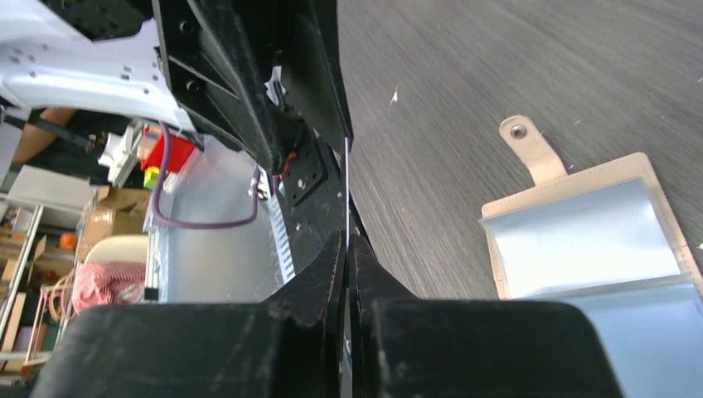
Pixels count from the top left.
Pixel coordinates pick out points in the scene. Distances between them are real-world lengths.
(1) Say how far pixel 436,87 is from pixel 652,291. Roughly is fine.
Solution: about 24 centimeters
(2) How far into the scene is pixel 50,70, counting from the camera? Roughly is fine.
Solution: about 36 centimeters
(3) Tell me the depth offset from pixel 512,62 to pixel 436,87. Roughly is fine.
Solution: about 5 centimeters
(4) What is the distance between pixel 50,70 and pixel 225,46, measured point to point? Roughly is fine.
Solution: about 34 centimeters
